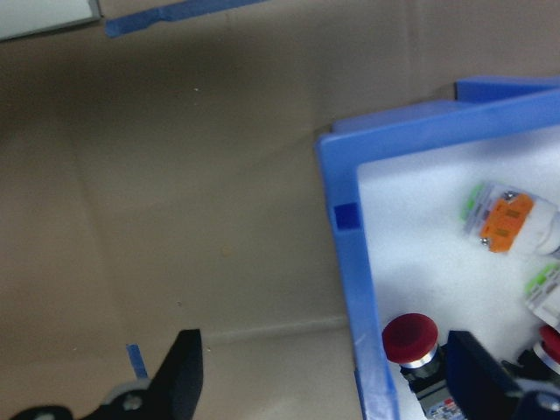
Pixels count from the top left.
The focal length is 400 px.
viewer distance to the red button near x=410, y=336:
0.274 m.
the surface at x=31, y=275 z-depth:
0.312 m.
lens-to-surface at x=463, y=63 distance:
0.256 m.
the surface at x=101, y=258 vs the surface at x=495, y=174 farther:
The surface at x=101, y=258.
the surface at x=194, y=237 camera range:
0.298 m.
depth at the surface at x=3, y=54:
0.264 m.
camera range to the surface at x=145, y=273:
0.308 m.
